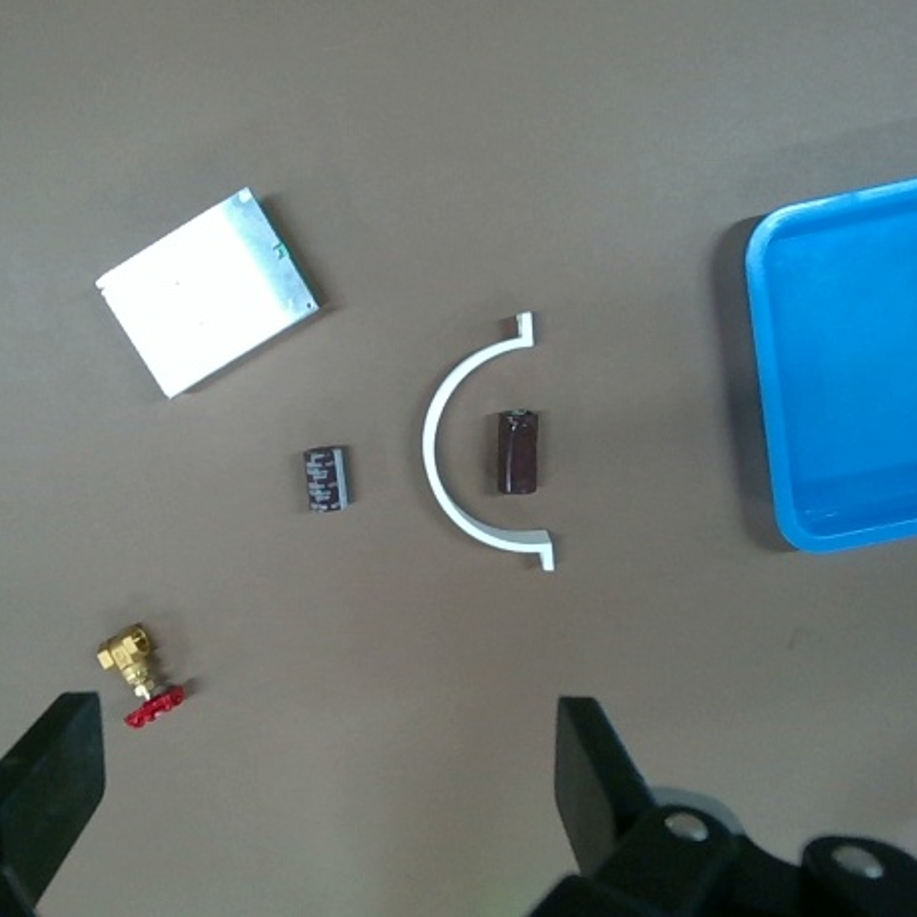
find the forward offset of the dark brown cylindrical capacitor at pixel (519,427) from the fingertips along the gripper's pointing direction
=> 421 mm
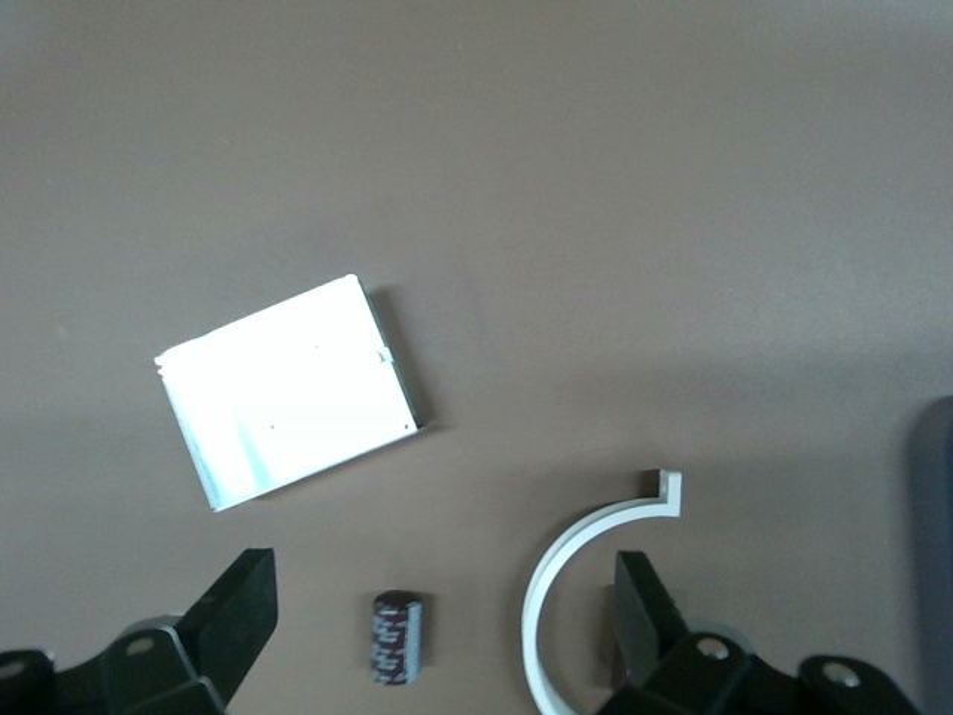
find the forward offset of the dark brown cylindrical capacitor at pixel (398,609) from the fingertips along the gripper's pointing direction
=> 168 mm
